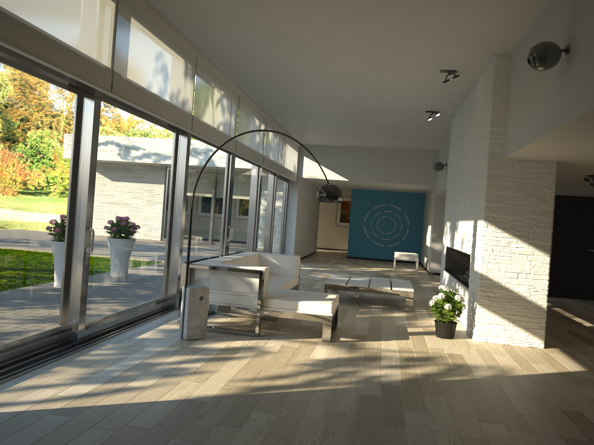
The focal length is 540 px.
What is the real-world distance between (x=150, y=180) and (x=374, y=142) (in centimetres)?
773

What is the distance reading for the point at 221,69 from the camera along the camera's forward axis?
705 centimetres

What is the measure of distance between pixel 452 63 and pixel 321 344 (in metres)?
3.49

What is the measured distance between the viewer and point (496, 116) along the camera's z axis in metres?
5.65

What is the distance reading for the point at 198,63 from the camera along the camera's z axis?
6341 mm

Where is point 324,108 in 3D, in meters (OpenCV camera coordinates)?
(0.47, -1.93, 9.05)

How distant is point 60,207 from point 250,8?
95.3 inches

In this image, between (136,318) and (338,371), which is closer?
(338,371)

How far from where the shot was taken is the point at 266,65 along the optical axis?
670 centimetres

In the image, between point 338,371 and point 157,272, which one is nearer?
point 338,371

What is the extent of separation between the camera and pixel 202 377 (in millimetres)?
3829

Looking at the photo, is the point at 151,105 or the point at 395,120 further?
the point at 395,120

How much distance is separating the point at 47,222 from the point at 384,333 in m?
3.50

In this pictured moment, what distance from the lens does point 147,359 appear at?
13.7ft

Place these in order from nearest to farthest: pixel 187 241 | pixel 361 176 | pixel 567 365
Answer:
pixel 567 365 < pixel 187 241 < pixel 361 176

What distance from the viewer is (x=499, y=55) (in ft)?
18.6

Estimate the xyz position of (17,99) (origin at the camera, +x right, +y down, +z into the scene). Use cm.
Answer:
(-192, -85, 371)

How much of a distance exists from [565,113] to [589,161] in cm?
205

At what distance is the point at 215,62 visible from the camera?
675cm

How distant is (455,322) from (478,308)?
302mm

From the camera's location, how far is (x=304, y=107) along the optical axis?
9.07 m

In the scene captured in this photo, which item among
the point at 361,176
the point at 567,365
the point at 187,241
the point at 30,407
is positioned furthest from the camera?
the point at 361,176

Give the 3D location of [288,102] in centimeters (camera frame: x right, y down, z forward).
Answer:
(-14, -197, 883)
